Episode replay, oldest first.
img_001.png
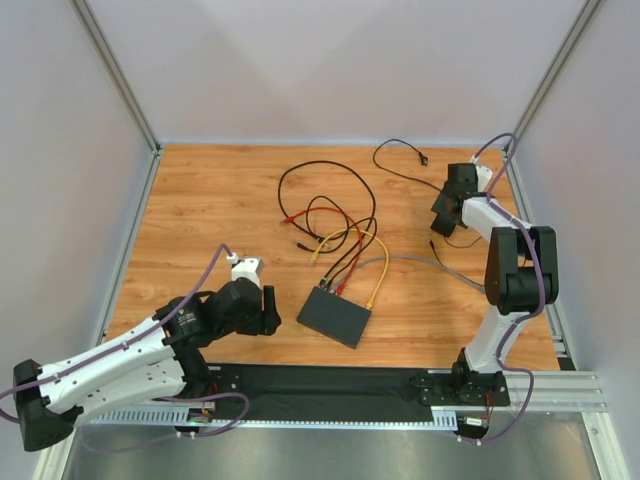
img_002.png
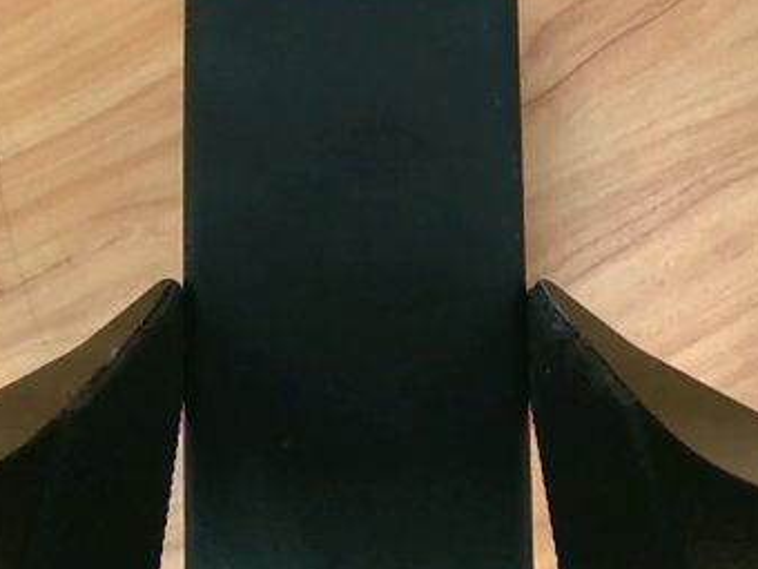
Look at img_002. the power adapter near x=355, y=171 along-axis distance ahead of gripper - 1.3 cm
